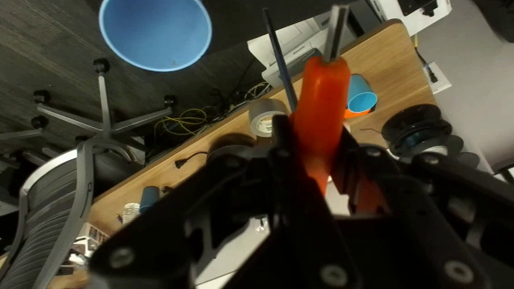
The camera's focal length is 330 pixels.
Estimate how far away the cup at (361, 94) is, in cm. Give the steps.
Real size ≈ 8.9 cm
Edges: (361, 112), (363, 77)
Size in pixels = √((363 − 361)² + (112 − 77)²) = 35 px
Depth = focal length × real size ÷ size in pixels = 330 × 8.9 ÷ 35 = 83.9 cm
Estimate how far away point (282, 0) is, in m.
0.42
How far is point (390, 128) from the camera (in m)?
1.04
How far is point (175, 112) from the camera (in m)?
1.76
